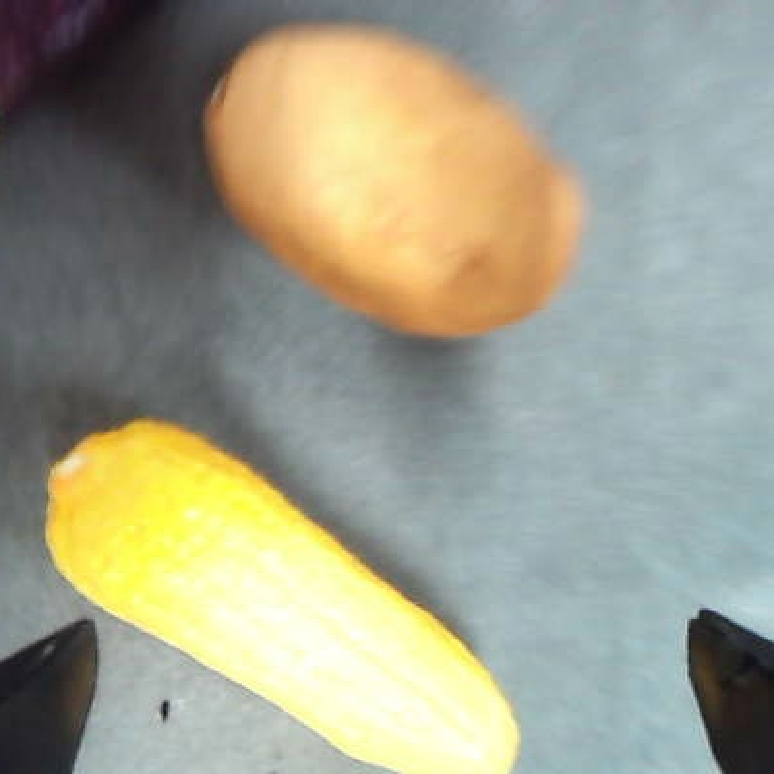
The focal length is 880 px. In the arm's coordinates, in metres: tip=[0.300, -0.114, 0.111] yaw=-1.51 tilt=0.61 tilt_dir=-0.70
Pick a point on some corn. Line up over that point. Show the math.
Corn: at (275, 602)
Where the gripper would land: (274, 612)
Error right in the picture ≈ 0.000 m
Error up in the picture ≈ 0.002 m
Picture right, in the arm's axes = (cos(yaw), sin(yaw)) = (cos(-1.51), sin(-1.51)) = (0.061, -0.998)
Picture up, in the arm's axes = (-sin(yaw), cos(yaw)) = (0.998, 0.061)
Move = error right × picture right + error up × picture up = 0.000 × (0.061, -0.998) + 0.002 × (0.998, 0.061) = (0.002, 0.000) m
New position = tip + move = (0.300, -0.114) + (0.002, 0.000) = (0.302, -0.114) m
Length of the move = √(0.002² + 0.000²) = 0.002 m
Lined up before moving (within 0.02 m)? 0.002 < 0.02, so yes
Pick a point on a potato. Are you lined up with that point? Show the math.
Potato: at (393, 177)
Where the gripper would land: (274, 612)
Error right in the picture ≈ 0.021 m
Error up in the picture ≈ 0.091 m
Picture right, in the arm's axes = (cos(yaw), sin(yaw)) = (cos(-1.51), sin(-1.51)) = (0.061, -0.998)
Picture up, in the arm's axes = (-sin(yaw), cos(yaw)) = (0.998, 0.061)
Move = error right × picture right + error up × picture up = 0.021 × (0.061, -0.998) + 0.091 × (0.998, 0.061) = (0.092, -0.015) m
New position = tip + move = (0.300, -0.114) + (0.092, -0.015) = (0.392, -0.129) m
Length of the move = √(0.092² + (-0.015)²) = 0.093 m
Lined up (within 0.02 m)? 0.093 ≥ 0.02, so no
